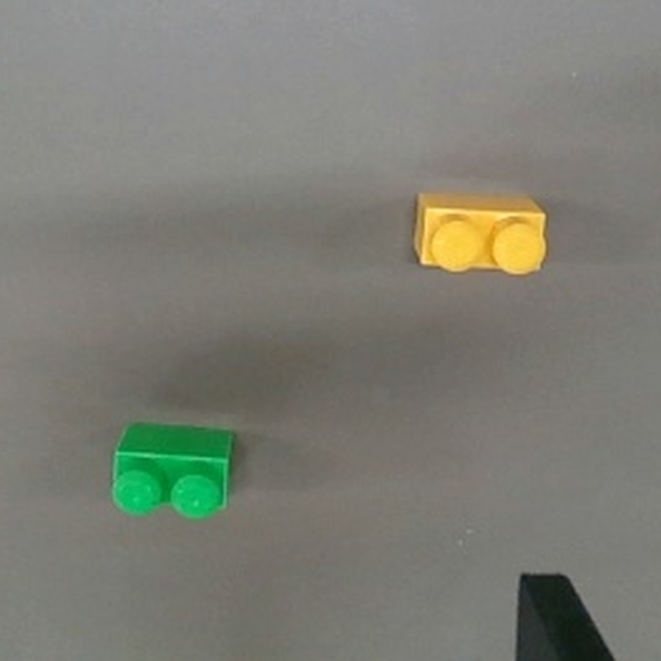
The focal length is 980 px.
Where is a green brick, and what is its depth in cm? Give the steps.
Location: (169, 473)
Edges: (113, 465), (231, 475)
Apparent span = sqrt((231 - 113)^2 + (475 - 465)^2) = 118 px
Real span ≈ 6.4 cm
Depth = focal length * real span / apparent span = 980 * 6.4 / 118 = 53.2 cm
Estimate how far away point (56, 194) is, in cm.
53.2
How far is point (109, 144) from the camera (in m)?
0.526
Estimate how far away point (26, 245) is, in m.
0.539
